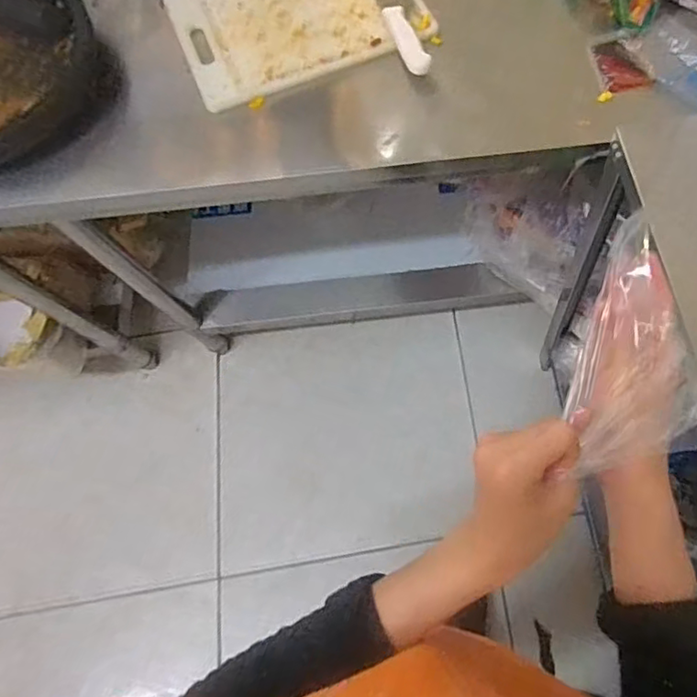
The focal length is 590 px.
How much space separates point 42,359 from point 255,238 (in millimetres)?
522

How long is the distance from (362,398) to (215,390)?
0.372 m

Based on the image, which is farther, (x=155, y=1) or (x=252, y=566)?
(x=252, y=566)

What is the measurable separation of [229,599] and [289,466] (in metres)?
0.297

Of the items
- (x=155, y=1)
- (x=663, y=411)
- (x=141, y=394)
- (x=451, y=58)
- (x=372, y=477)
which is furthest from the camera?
(x=141, y=394)

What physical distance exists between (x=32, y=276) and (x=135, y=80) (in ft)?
1.806

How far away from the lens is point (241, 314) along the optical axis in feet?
4.747

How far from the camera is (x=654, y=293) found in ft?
1.189

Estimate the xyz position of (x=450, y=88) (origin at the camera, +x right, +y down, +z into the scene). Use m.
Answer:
(0.147, -0.370, 0.798)

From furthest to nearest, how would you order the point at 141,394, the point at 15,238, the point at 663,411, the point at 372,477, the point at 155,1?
the point at 141,394
the point at 372,477
the point at 15,238
the point at 155,1
the point at 663,411

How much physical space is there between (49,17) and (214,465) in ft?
3.214

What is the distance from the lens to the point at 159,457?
1547 mm

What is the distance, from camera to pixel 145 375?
1611 mm

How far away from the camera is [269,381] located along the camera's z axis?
61.03 inches

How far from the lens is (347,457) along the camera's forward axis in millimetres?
1446

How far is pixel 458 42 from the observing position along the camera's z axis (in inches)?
32.44

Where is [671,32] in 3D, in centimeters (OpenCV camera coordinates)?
(44.8, -44.1, 72.3)

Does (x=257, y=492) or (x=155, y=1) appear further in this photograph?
(x=257, y=492)

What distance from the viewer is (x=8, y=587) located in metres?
1.558

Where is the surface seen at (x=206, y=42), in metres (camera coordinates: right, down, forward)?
(-0.197, -0.448, 0.879)

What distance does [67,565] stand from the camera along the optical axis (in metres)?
1.534

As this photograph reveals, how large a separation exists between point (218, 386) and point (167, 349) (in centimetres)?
16.9
